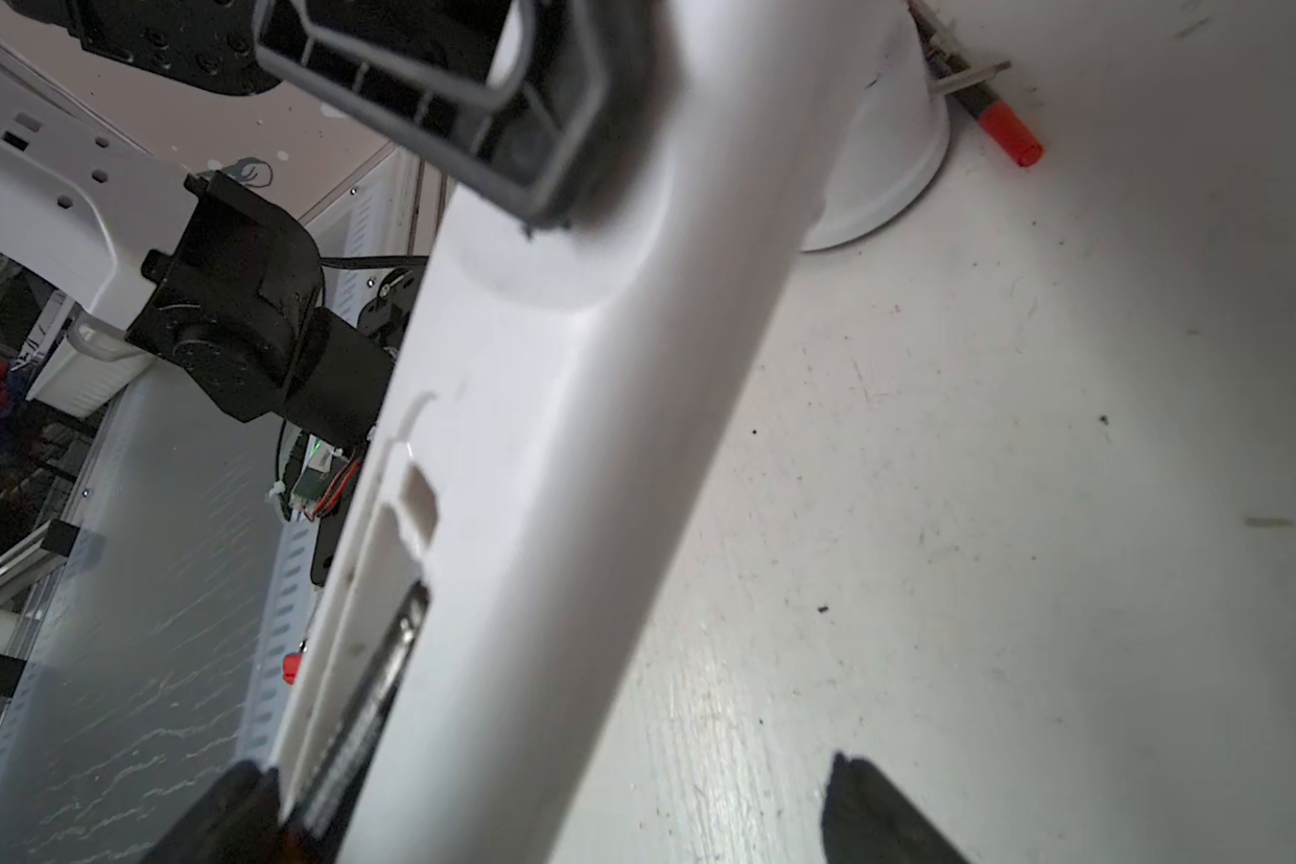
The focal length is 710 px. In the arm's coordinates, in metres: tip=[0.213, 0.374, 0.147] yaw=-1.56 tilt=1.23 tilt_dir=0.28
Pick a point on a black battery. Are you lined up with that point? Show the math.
Black battery: pixel (372, 699)
Going straight down, the gripper lands at: (548, 794)
Error right in the picture ≈ -0.002 m
Error up in the picture ≈ 0.004 m
Picture right, in the arm's axes = (cos(yaw), sin(yaw)) = (cos(-1.56), sin(-1.56)) = (0.011, -1.000)
Picture up, in the arm's axes = (-sin(yaw), cos(yaw)) = (1.000, 0.011)
Move = error right × picture right + error up × picture up = -0.002 × (0.011, -1.000) + 0.004 × (1.000, 0.011) = (0.004, 0.002) m
Goal = tip + move = (0.213, 0.374) + (0.004, 0.002) = (0.217, 0.376) m
Distance to move = √(0.004² + 0.002²) = 0.004 m
Lined up (within 0.02 m)? 0.004 < 0.02, so yes
